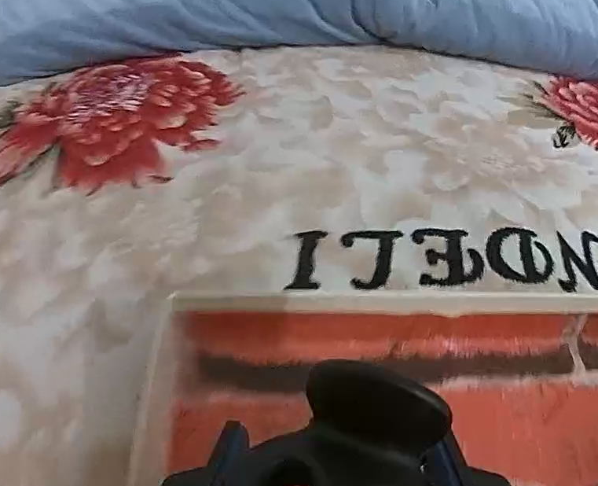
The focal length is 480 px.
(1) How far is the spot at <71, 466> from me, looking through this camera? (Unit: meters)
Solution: 0.181
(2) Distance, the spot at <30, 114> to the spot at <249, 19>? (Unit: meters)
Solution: 0.263
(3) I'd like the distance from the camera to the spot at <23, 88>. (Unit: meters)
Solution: 0.513
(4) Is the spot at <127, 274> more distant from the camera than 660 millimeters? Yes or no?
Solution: No.
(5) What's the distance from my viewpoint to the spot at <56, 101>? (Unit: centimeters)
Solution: 46.5
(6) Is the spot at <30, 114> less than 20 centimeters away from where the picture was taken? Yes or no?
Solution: No.
